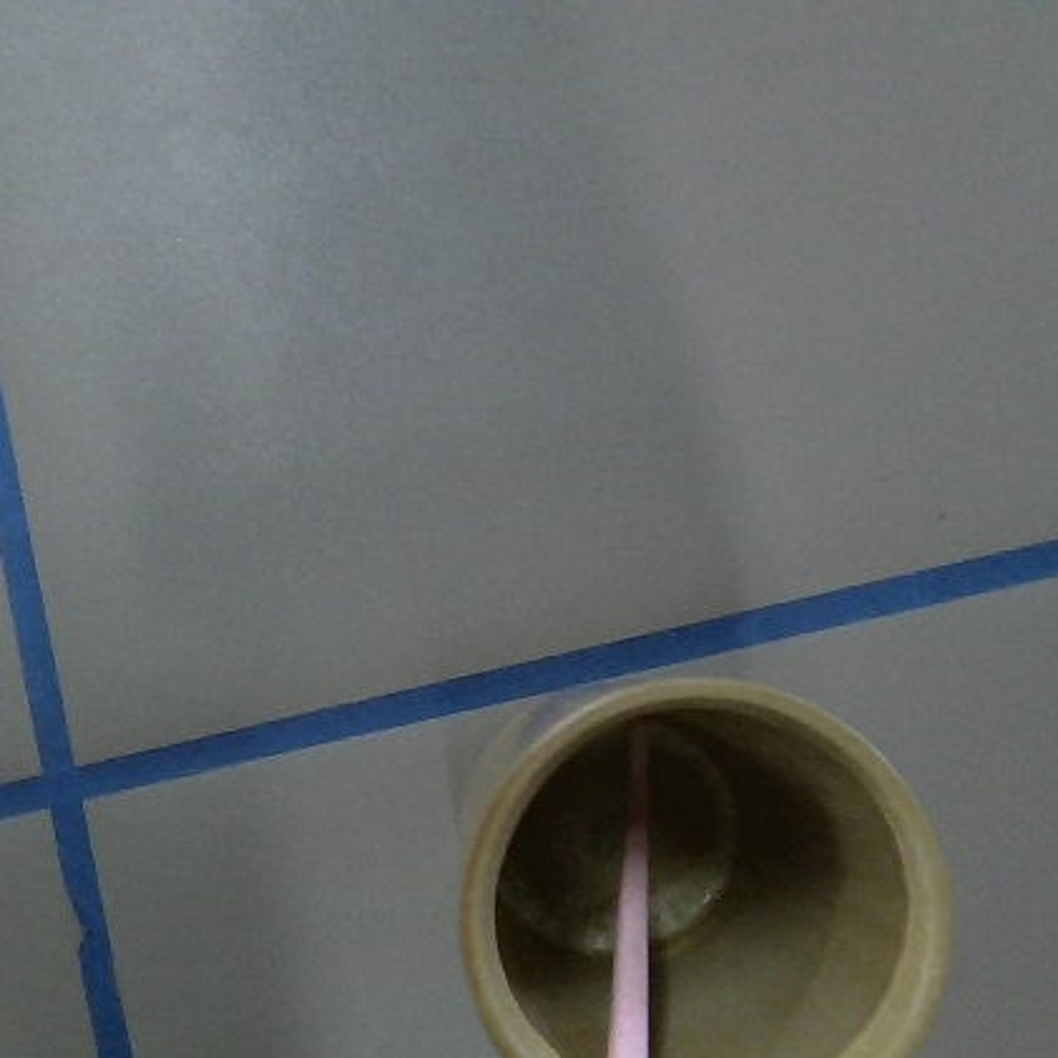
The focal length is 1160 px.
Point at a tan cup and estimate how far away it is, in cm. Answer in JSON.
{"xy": [815, 968], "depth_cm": 22.9}
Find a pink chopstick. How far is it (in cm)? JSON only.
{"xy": [634, 1006], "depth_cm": 21.2}
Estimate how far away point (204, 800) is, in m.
0.33
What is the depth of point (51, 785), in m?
0.34
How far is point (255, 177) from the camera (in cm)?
34.4
